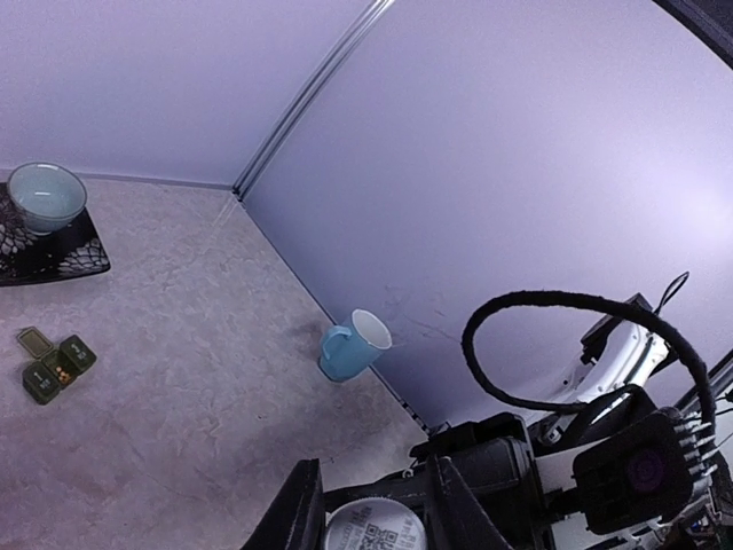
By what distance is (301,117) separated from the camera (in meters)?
0.90

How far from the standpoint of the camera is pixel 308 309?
776 mm

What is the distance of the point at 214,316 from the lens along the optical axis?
587mm

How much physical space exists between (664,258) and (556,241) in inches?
8.27

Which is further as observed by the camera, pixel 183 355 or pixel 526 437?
pixel 183 355

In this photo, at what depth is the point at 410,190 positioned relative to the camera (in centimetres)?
79.7

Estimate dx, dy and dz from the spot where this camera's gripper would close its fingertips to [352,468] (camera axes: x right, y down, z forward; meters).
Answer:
(-0.024, 0.229, 0.451)

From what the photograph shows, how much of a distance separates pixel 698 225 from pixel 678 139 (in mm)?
157

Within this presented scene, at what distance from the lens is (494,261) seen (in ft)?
2.40

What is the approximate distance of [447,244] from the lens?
0.77m

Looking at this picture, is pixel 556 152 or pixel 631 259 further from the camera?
pixel 556 152

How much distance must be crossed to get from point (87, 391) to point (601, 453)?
1.511 feet

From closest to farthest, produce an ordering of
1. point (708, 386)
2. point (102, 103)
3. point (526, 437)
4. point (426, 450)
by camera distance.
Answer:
point (708, 386)
point (526, 437)
point (426, 450)
point (102, 103)

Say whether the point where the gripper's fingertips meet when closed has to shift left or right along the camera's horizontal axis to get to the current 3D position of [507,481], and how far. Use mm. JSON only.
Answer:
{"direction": "right", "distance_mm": 53}

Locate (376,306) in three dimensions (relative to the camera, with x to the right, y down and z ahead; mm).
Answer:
(18, 65, 853)

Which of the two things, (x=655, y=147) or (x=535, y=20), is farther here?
(x=535, y=20)

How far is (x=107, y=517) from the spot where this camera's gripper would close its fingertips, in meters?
0.35

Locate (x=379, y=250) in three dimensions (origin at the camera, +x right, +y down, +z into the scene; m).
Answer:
(0.024, -0.052, 0.840)

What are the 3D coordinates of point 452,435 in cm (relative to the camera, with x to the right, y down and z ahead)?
(4.1, 7.8, 18.3)

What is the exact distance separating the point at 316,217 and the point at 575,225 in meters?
0.55

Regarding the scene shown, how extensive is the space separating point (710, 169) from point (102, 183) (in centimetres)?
108.5

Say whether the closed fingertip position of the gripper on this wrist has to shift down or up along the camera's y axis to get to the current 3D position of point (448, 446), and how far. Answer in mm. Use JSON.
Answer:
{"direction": "down", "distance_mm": 31}

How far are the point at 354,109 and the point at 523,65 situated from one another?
374mm

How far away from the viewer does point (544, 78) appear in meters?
0.65

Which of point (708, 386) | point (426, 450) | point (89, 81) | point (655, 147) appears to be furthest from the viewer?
point (655, 147)

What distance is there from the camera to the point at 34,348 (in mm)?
323

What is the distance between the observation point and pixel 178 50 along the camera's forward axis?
1.860 feet
